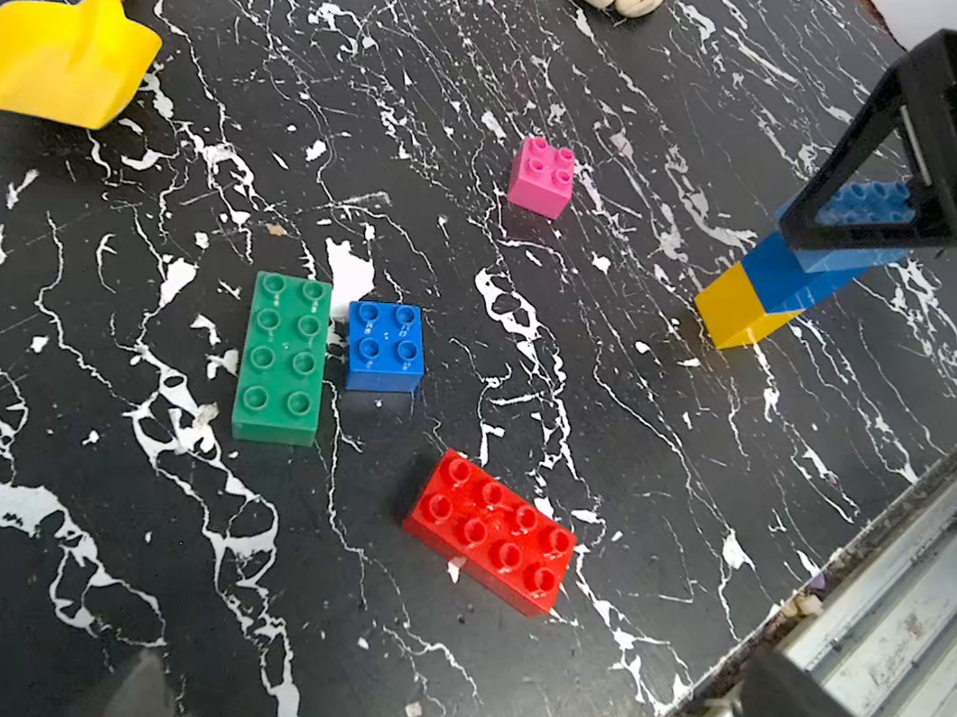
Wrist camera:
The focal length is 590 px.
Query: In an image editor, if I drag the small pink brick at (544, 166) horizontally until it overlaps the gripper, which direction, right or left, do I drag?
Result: left
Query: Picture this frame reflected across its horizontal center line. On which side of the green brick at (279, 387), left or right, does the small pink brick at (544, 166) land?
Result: right
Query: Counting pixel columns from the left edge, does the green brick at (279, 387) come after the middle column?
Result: no
